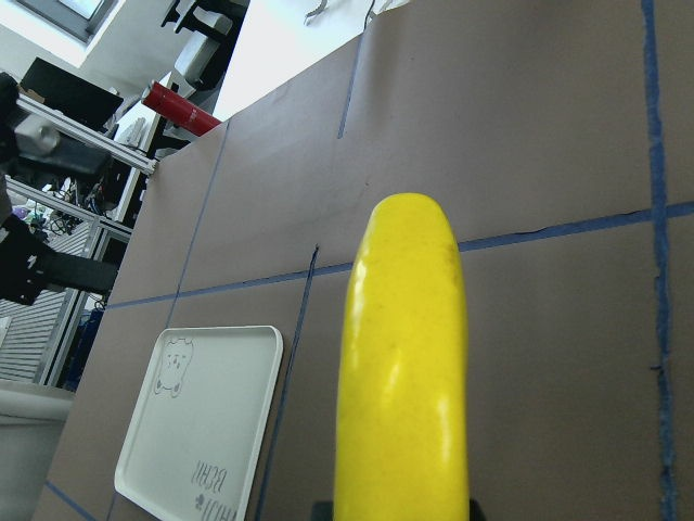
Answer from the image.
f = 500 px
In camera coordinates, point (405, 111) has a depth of 62.6 cm.
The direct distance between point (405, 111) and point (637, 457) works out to 45.3 cm.
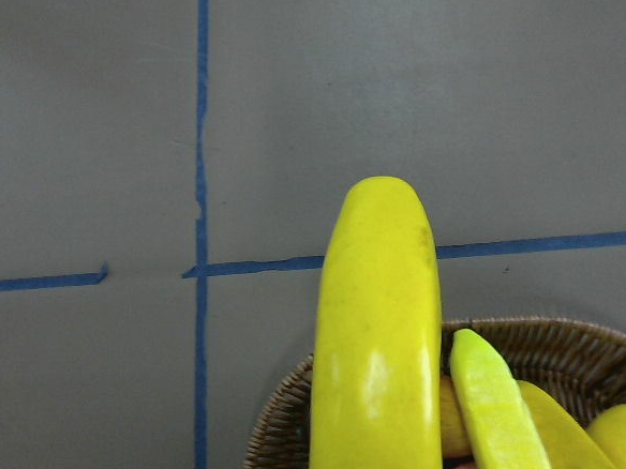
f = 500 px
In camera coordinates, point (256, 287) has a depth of 40.2 cm.
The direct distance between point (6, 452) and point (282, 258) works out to 27.7 cm.
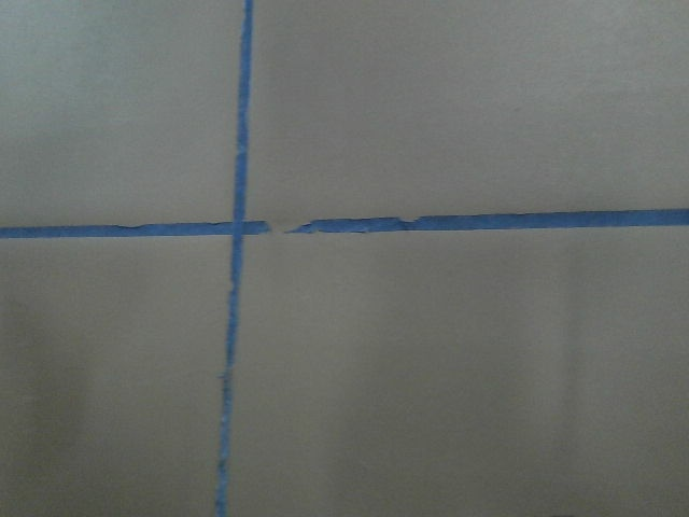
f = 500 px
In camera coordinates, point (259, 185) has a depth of 37.8 cm.
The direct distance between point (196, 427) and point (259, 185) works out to 18.7 cm.
